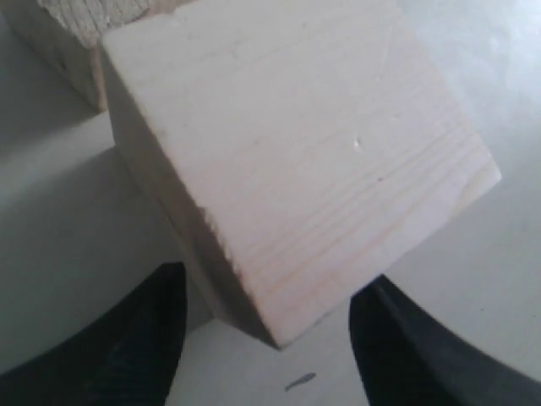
Q1. How much distance separates the camera from pixel [79, 101]? Roughly is fine.
A1. 161 millimetres.

Q2. What's the 3D distance pixel [57, 169] to pixel [50, 314]? Roughly is fine.
A2. 51 millimetres.

Q3. Quick one: depth of pixel [57, 169]? Roughly is fine.
A3. 154 millimetres.

Q4. how far away is pixel [316, 53] from the camera in this shot
Roughly is fine.
A4. 101 millimetres.

